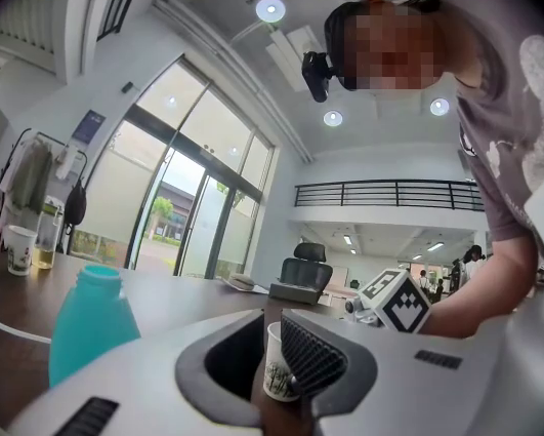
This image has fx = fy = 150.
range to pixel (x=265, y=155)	4.37 meters.
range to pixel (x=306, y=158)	5.00 meters.
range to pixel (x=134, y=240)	1.89 meters.
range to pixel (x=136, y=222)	1.92 meters.
